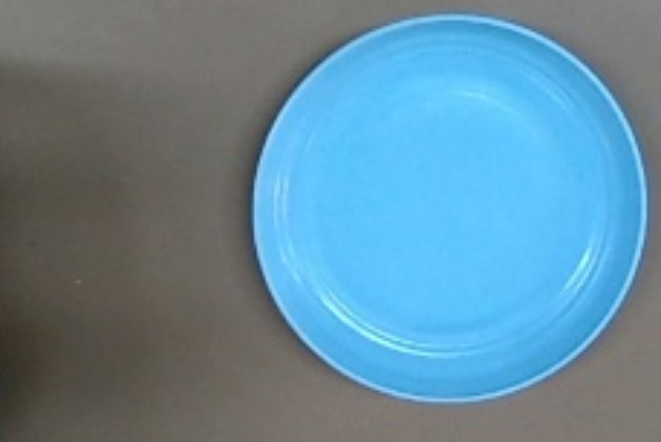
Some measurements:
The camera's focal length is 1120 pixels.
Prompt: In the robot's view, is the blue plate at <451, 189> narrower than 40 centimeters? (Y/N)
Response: Y

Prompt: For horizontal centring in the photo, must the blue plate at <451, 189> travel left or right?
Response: left

